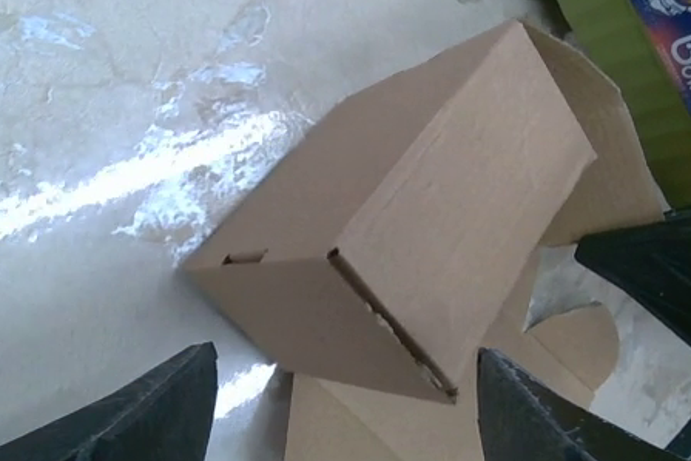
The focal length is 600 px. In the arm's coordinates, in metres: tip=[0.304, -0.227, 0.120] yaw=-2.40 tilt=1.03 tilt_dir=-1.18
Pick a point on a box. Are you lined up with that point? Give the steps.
Box: at (414, 213)
Going straight down, the gripper lands at: (217, 339)
Error right in the picture ≈ 0.022 m
Error up in the picture ≈ 0.038 m
Picture right, in the arm's axes = (cos(yaw), sin(yaw)) = (cos(-2.40), sin(-2.40)) = (-0.737, -0.675)
Picture up, in the arm's axes = (-sin(yaw), cos(yaw)) = (0.675, -0.737)
Move = error right × picture right + error up × picture up = 0.022 × (-0.737, -0.675) + 0.038 × (0.675, -0.737) = (0.009, -0.043) m
Target = tip + move = (0.304, -0.227) + (0.009, -0.043) = (0.313, -0.270) m
Length of the move = √(0.009² + (-0.043)²) = 0.044 m
Lined up (within 0.02 m)? 0.044 ≥ 0.02, so no
